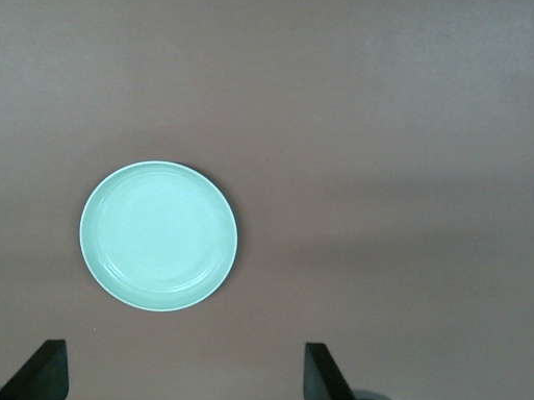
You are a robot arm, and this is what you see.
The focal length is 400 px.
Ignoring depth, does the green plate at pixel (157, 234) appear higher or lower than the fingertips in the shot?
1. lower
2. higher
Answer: 2
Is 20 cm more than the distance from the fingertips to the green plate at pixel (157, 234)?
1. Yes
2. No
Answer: 2
